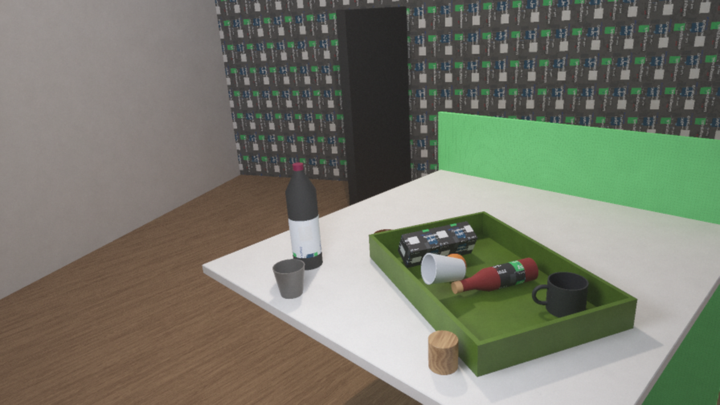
distance camera to the box seen at (436,243) (meters): 1.44
true distance the bottle seen at (499,276) to the cup seen at (289,281) (meters): 0.54
distance from camera to the cup seen at (289,281) (meters): 1.32
the bottle seen at (499,276) distance from lens (meters): 1.29
the surface at (533,263) behind the surface at (574,332) (depth) (meters): 0.25
